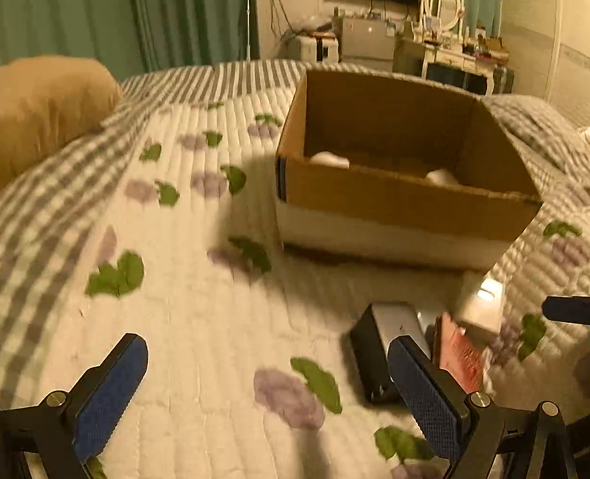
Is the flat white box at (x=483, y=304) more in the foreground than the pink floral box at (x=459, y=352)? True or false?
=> false
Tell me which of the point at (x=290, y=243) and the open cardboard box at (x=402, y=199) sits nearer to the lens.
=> Looks like the open cardboard box at (x=402, y=199).
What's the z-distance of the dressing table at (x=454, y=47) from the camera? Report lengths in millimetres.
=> Its depth is about 1701 mm.
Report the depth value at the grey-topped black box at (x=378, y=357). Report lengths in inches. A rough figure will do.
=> 7 in, roughly.
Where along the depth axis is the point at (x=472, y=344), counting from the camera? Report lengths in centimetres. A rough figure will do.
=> Roughly 19 cm from the viewpoint.
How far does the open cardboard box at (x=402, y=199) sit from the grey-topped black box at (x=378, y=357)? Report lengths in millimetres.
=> The distance is about 107 mm.
